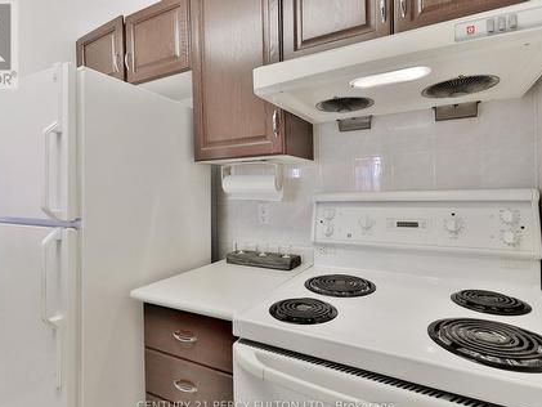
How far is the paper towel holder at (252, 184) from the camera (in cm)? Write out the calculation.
Endpoints: (220, 180), (283, 180)
Real size: about 30.4 cm
Size in the image = 283 - 220 = 63 px
Focal length: about 310 px
Depth = focal length * real size / size in the image = 310 * 30.4 / 63 = 149.6 cm
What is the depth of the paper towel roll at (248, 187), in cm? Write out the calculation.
Endpoints: (222, 188), (282, 188)
Real size: about 29.5 cm
Size in the image = 282 - 222 = 60 px
Depth = focal length * real size / size in the image = 310 * 29.5 / 60 = 152.4 cm
